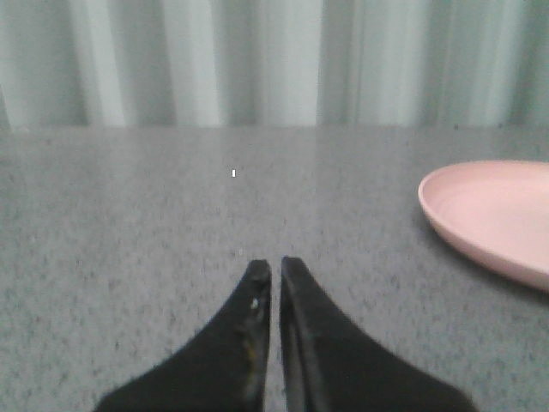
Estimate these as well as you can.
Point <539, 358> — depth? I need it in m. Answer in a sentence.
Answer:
In this image, the depth of point <539, 358> is roughly 0.21 m.
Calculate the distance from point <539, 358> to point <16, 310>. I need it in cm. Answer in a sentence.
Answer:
distance from point <539, 358> to point <16, 310> is roughly 28 cm
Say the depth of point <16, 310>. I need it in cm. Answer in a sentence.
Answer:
Looking through the camera, point <16, 310> is about 25 cm away.
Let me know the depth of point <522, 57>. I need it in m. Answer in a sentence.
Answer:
The distance from the camera to point <522, 57> is 0.60 m.
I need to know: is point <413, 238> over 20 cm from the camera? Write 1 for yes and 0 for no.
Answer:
1
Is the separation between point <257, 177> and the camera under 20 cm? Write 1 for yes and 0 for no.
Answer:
0
